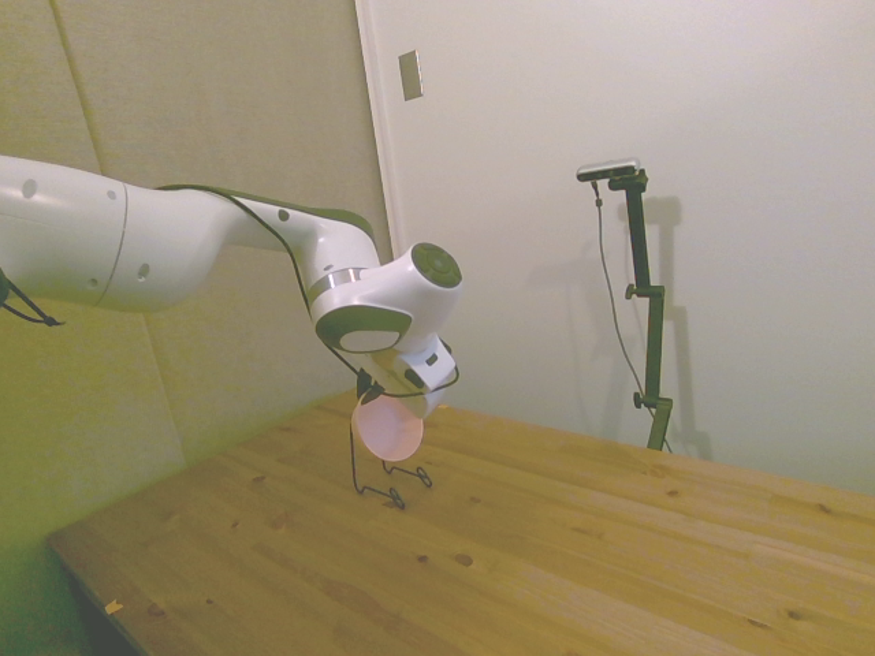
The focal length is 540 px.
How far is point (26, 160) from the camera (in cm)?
39.9
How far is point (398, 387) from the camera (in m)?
0.770
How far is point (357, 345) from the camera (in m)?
0.620
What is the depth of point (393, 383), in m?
0.773
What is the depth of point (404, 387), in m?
0.762
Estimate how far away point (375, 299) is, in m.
0.595
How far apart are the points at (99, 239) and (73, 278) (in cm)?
3.6
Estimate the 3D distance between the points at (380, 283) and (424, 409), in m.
0.229
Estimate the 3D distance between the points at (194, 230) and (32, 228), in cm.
11.7
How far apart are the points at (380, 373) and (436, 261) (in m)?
0.230
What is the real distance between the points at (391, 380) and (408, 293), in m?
0.207
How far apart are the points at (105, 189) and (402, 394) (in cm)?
45.7
